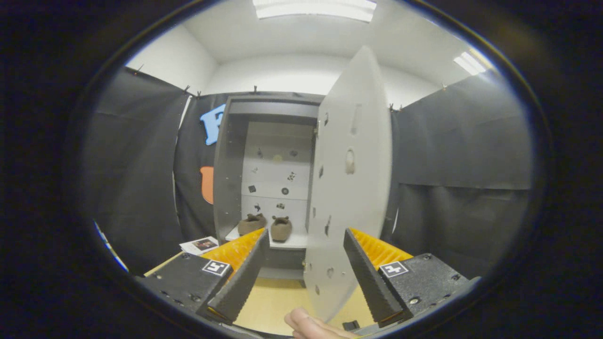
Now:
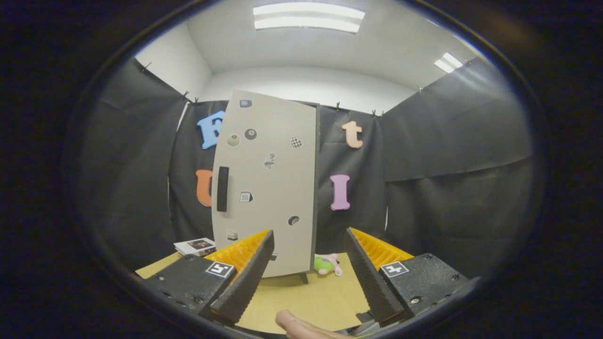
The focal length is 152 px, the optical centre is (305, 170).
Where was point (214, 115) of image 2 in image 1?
[217, 109]
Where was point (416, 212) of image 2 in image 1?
[426, 219]
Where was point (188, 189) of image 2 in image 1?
[193, 187]
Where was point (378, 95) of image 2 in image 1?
[396, 89]
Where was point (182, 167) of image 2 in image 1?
[187, 164]
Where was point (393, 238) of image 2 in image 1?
[398, 242]
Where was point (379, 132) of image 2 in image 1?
[396, 127]
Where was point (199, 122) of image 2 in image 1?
[202, 117]
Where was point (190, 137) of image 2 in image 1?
[194, 132]
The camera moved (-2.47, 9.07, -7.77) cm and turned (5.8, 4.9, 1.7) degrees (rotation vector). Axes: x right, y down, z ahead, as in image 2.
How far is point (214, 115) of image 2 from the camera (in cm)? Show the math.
Same point in image 1: (217, 109)
Lens distortion: too large to triangulate
Depth by eye ~ 99.2 cm
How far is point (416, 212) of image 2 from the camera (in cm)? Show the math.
Same point in image 1: (426, 219)
Lens distortion: too large to triangulate
Depth by eye ~ 80.2 cm
